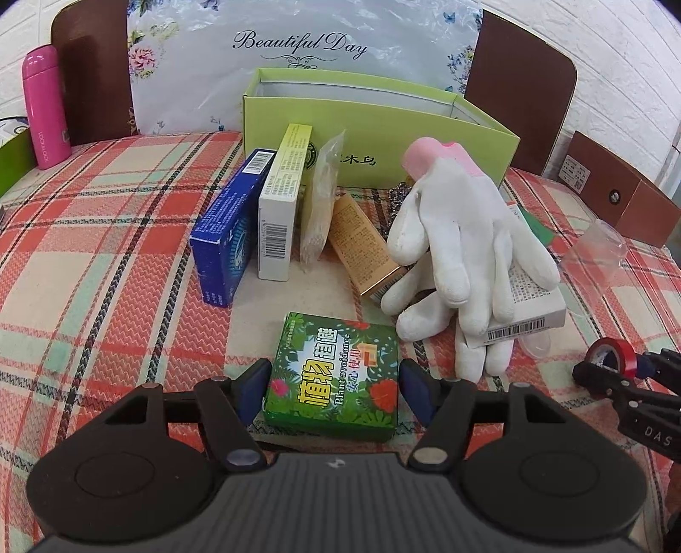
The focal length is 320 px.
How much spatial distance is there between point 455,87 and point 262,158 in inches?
13.46

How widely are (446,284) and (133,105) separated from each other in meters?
0.483

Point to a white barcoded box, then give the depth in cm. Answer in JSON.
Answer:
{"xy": [536, 311], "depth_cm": 15.5}

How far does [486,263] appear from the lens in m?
0.163

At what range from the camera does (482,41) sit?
312mm

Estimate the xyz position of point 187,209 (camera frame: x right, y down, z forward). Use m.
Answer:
(-0.130, -0.068, 0.248)

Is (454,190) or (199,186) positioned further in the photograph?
(199,186)

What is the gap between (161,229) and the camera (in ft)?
0.745

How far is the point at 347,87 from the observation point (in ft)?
1.162

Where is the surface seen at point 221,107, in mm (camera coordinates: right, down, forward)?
(-161, -255, 373)

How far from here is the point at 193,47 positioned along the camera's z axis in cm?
29.7

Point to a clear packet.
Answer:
[321,200]

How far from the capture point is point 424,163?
0.214 meters

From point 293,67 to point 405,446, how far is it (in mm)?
435

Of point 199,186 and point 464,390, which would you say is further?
point 199,186

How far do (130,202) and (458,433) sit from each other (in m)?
0.309

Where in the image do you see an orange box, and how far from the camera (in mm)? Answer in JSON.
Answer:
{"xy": [362, 243], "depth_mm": 204}

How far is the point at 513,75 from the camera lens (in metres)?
0.348

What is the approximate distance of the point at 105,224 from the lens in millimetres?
222

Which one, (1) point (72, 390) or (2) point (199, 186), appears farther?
(2) point (199, 186)
